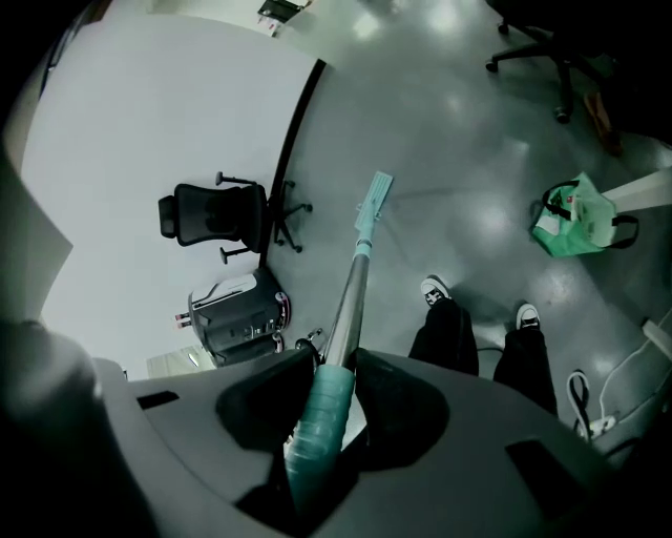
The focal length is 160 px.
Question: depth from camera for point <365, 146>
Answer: about 82.9 cm

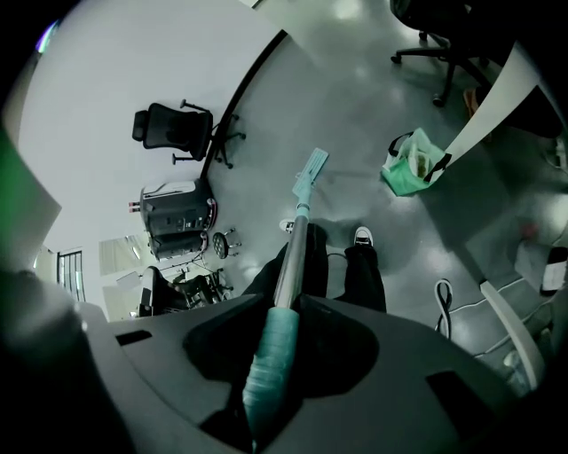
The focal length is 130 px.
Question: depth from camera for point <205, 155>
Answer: about 118.8 cm

